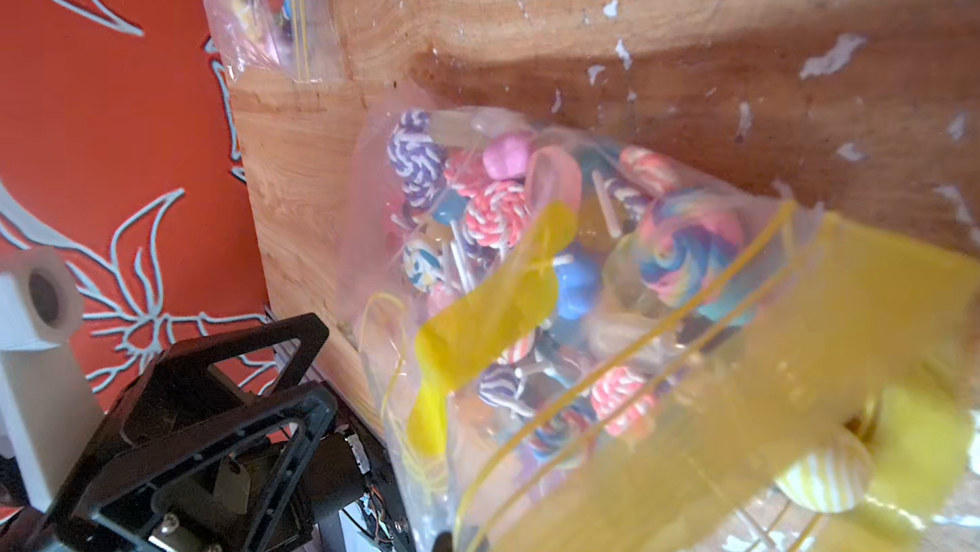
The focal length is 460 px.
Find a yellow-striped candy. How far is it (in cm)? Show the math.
Location: (826, 481)
Opposite edges: (811, 452), (853, 507)
Size in the image = sqrt((853 - 811)^2 + (507 - 452)^2) = 69 px
True size: about 1.7 cm
Depth = focal length * true size / size in the image = 460 * 1.7 / 69 = 11.3 cm
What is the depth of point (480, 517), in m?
0.09
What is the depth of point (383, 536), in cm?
46.5
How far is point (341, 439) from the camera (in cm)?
43.6
